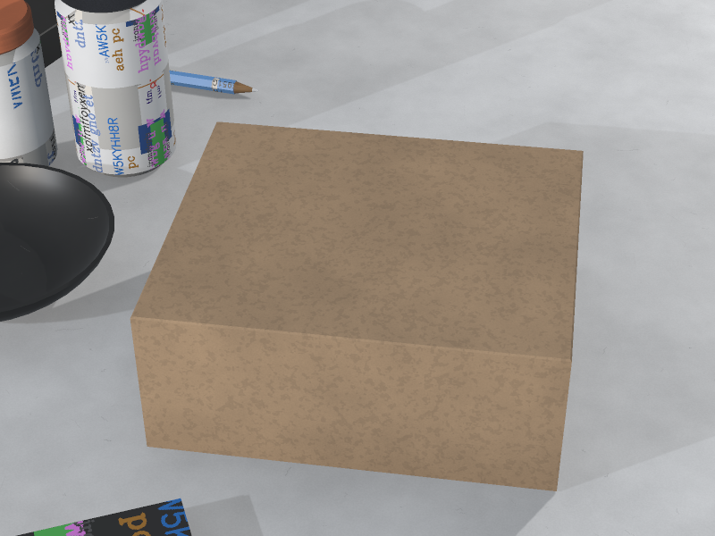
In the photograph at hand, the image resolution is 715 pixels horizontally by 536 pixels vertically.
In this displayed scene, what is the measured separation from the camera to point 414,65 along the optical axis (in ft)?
3.230

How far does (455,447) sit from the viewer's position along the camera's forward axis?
65.9cm

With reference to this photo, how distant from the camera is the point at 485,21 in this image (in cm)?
103.4

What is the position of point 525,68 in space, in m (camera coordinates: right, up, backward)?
(0.115, 0.138, -0.981)

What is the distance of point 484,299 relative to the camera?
650mm

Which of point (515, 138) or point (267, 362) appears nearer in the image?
point (267, 362)

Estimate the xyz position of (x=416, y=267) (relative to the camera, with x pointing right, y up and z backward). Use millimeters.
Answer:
(28, 0, -669)

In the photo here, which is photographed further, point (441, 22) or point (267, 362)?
point (441, 22)

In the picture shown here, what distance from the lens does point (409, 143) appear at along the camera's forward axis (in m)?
0.754

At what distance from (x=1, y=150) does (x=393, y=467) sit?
0.332m

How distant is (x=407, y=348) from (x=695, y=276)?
0.240 m

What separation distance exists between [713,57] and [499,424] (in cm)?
44.8

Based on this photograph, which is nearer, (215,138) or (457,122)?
(215,138)

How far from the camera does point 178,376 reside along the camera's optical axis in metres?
0.659

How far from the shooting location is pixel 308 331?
2.075 feet

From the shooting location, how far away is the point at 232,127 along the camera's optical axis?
76.8cm

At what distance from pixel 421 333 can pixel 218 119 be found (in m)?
0.346
